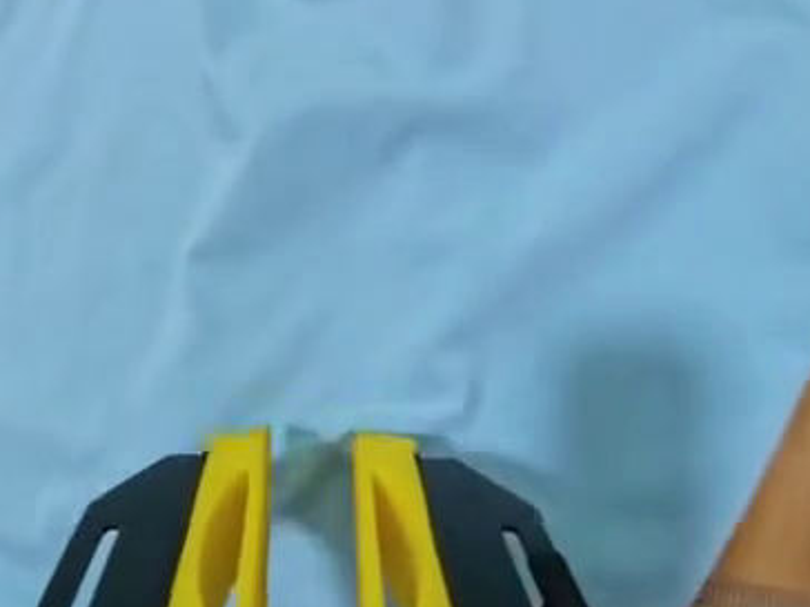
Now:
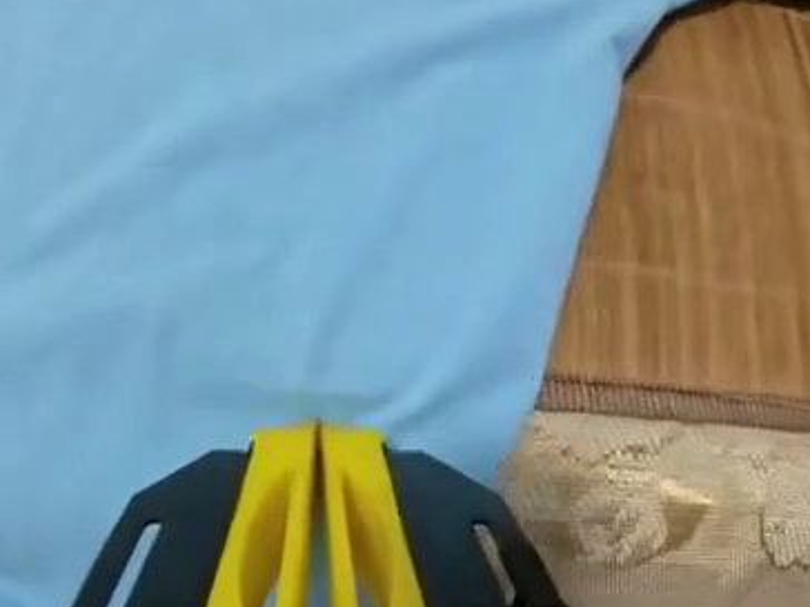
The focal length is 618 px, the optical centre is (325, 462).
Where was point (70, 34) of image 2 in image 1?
[327, 129]
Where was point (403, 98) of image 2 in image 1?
[688, 290]
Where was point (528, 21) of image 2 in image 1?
out of view
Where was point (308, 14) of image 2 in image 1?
[603, 163]
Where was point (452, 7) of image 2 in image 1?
[753, 176]
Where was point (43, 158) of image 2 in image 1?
[303, 291]
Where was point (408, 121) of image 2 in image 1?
[688, 317]
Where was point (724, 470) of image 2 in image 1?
out of view
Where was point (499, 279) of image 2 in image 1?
[733, 499]
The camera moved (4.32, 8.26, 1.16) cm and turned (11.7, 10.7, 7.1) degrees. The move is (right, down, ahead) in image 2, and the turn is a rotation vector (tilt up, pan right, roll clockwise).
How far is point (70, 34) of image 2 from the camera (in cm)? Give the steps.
Match in image 1: (327, 129)
Lens distortion: too large to triangulate
Depth by eye ≈ 16.7 cm
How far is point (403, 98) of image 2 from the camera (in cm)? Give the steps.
Match in image 1: (688, 290)
Lens distortion: too large to triangulate
Depth by eye ≈ 16.4 cm
